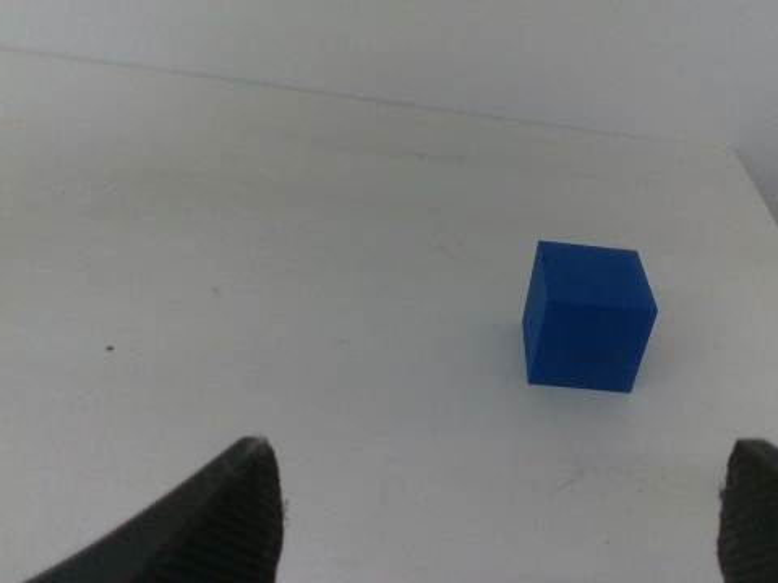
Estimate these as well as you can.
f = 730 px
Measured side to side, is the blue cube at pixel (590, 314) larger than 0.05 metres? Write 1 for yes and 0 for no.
1
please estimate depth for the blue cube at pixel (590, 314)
332 millimetres.
